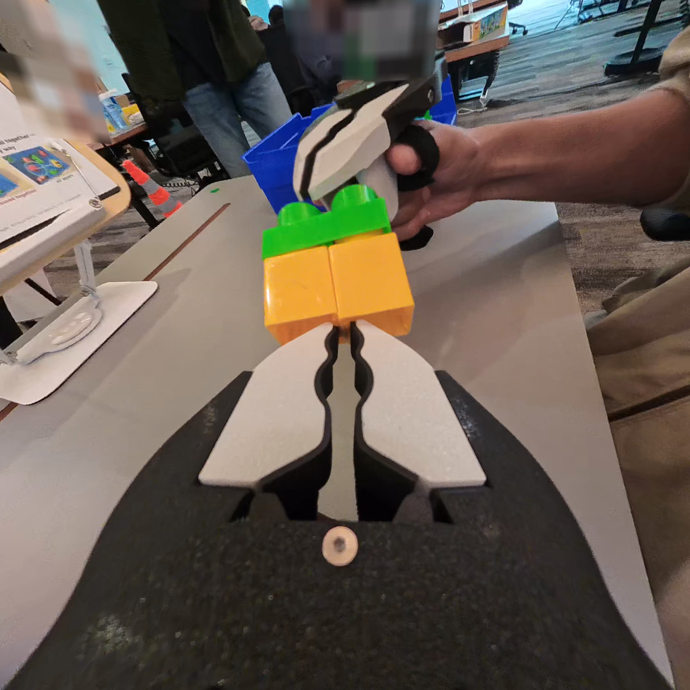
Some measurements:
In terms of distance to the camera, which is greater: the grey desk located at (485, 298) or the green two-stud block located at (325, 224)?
the grey desk
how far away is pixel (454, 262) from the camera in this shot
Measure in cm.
31.5 cm
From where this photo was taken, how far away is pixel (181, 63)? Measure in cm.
104.9 cm
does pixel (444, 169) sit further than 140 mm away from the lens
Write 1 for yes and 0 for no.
1
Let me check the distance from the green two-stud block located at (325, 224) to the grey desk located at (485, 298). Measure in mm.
194 mm
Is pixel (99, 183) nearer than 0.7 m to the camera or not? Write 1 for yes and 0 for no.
1
